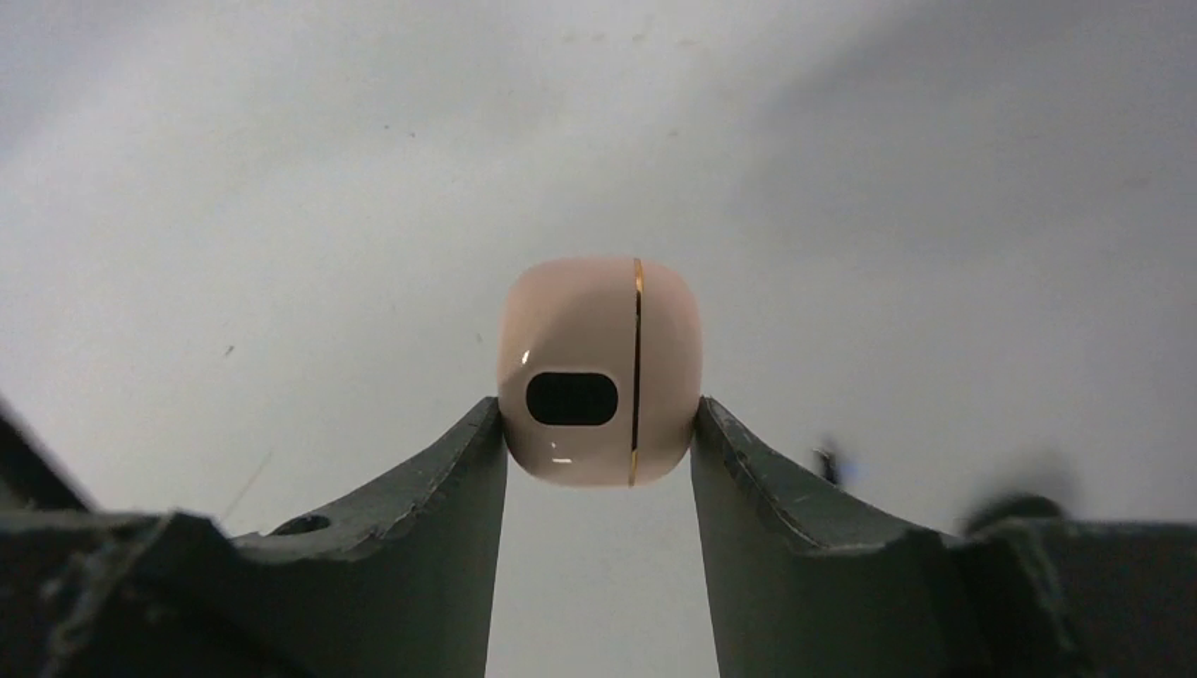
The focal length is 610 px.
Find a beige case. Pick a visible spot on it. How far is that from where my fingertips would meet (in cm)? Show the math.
Where the fingertips would meet: pixel (601, 411), depth ≈ 14.9 cm
Beige case: pixel (600, 335), depth ≈ 12.1 cm
Forward = object depth - fingertip depth = 12.1 - 14.9 = -2.8 cm
Right of the fingertips ≈ 0.0 cm
Down from the fingertips ≈ -1.8 cm
Distance = √(forward² + right² + down²) = √((-2.8)² + 0.0² + (-1.8)²) = 3.3 cm
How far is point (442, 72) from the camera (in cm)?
23.0
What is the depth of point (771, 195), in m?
0.252
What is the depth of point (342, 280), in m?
0.240
